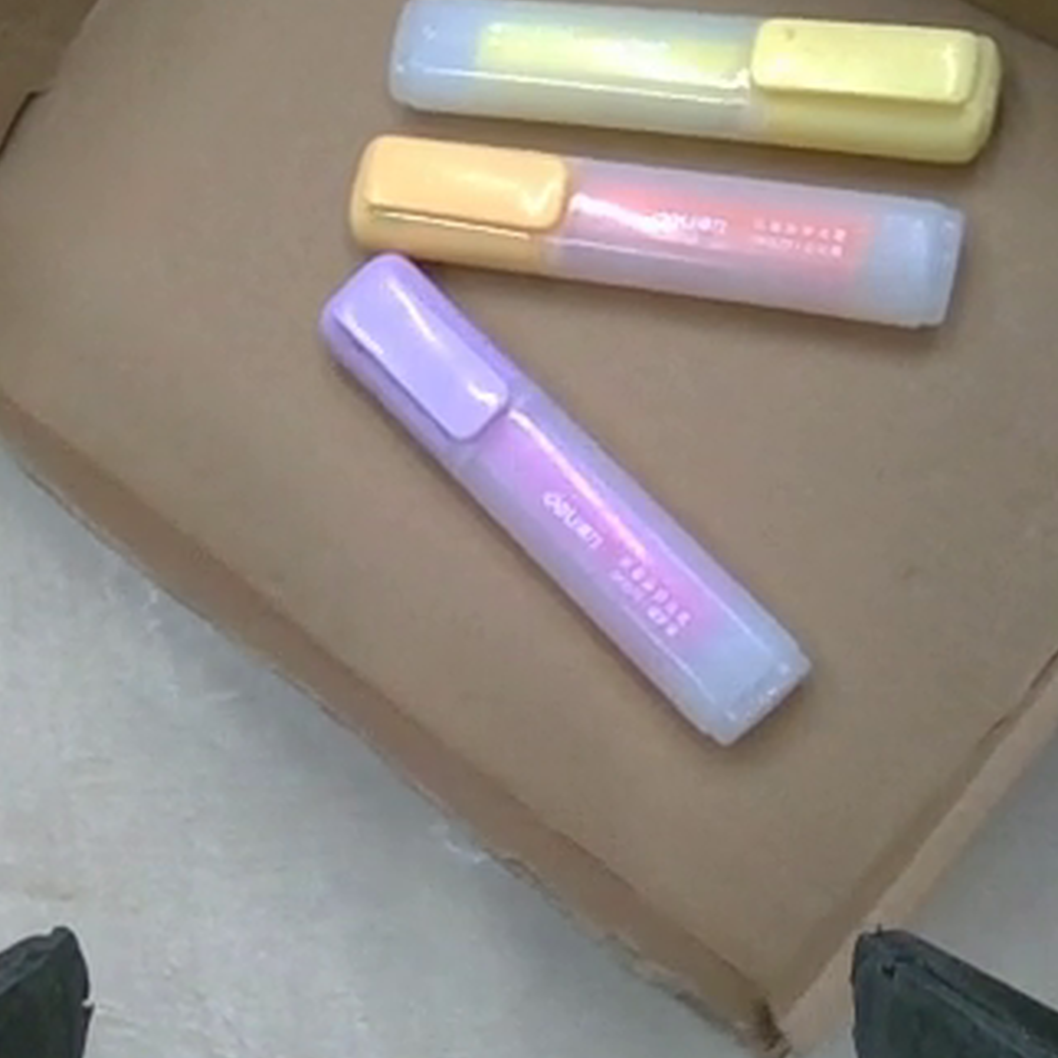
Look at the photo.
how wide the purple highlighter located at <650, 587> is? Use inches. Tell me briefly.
Around 0.9 inches across.
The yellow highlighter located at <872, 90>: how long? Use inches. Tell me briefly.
close to 4.6 inches
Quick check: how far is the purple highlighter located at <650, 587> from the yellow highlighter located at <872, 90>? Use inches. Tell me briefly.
Just about 3.9 inches.
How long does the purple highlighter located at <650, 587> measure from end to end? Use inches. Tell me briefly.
Best guess, 4.5 inches.
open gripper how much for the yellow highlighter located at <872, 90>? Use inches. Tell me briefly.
Around 0.9 inches, I'd say.
